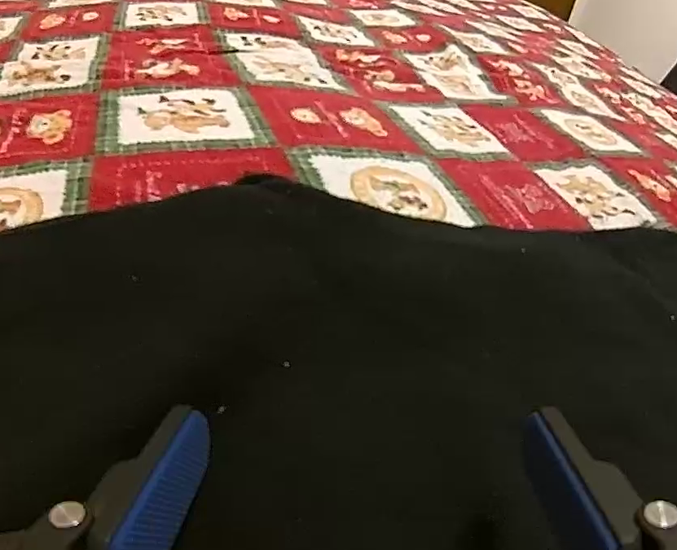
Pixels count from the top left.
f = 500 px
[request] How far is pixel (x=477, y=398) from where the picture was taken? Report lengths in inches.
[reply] 6.1 in
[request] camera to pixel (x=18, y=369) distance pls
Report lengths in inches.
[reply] 4.4 in
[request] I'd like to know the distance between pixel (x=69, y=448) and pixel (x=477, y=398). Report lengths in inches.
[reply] 4.8 in
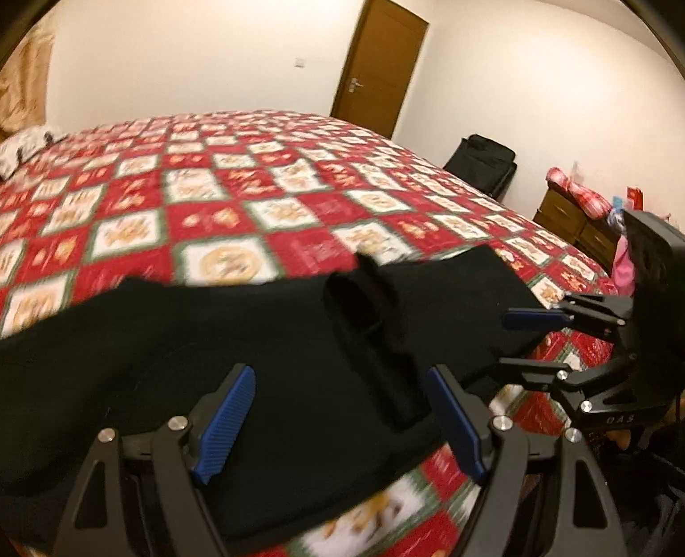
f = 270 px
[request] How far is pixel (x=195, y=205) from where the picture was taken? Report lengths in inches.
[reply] 11.3 in
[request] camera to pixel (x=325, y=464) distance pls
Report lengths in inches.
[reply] 4.7 in
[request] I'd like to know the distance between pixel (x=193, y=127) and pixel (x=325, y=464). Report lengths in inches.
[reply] 36.2 in
